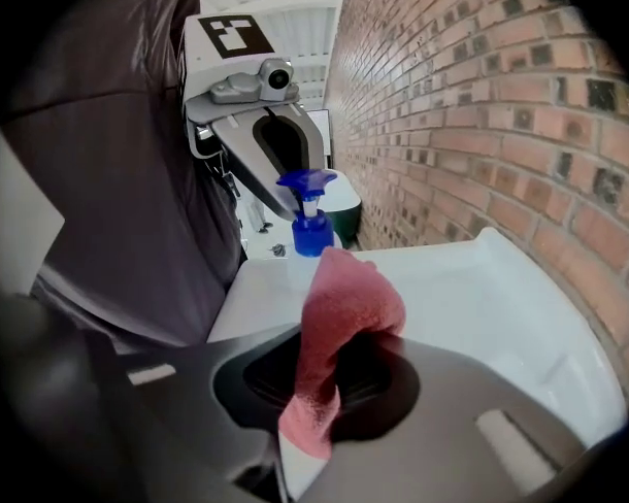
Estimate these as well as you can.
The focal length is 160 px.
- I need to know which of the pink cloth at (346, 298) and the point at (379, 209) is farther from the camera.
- The point at (379, 209) is farther.
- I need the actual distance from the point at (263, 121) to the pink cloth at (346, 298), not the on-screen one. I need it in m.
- They're about 0.143 m apart.
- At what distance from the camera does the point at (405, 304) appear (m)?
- 0.193 m.
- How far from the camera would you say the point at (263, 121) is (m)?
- Roughly 0.100 m from the viewpoint.
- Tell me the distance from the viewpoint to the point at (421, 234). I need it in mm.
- About 514 mm from the camera.
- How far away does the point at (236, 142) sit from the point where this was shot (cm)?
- It's roughly 9.0 cm from the lens.
